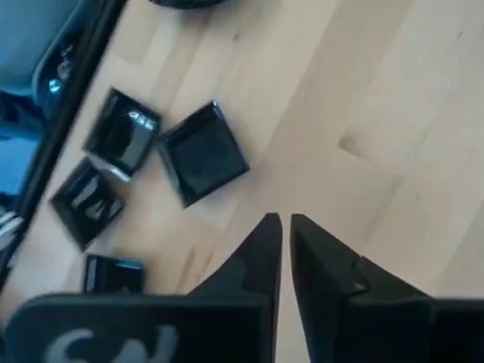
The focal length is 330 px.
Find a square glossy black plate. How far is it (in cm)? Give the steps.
Location: (128, 124)
Endpoints: (107, 168), (138, 102)
Size in pixels = √((138 − 107)² + (168 − 102)²) = 73 px
Real size ≈ 6.9 cm
Distance from the camera = focal length × real size / size in pixels = 330 × 6.9 / 73 = 31.2 cm
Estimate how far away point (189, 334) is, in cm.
3.4
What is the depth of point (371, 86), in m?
0.247
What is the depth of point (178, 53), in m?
0.310
